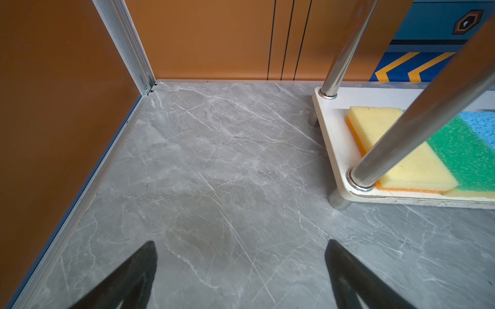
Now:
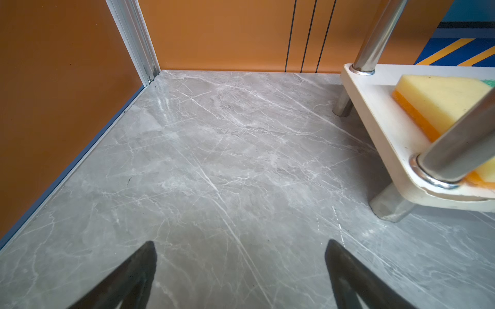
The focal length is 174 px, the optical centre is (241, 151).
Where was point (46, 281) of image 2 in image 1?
[102, 260]
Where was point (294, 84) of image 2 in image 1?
[273, 95]
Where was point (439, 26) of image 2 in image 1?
[392, 43]
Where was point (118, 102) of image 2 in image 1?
[123, 115]
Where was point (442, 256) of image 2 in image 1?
[360, 227]
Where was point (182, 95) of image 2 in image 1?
[179, 107]
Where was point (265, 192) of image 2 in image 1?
[249, 190]
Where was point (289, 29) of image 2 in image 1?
[269, 45]
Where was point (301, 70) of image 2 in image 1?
[281, 78]
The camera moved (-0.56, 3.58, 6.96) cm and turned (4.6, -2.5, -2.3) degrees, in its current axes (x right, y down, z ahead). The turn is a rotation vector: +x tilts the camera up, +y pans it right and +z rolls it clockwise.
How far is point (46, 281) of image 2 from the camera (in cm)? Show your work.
Match in image 1: (102, 260)
Lens distortion: small, but non-square pixels can throw off triangulation
Depth ≈ 14.7 cm
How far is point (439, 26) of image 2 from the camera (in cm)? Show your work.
Match in image 1: (392, 43)
Lens distortion: small, but non-square pixels can throw off triangulation
Depth ≈ 33.4 cm
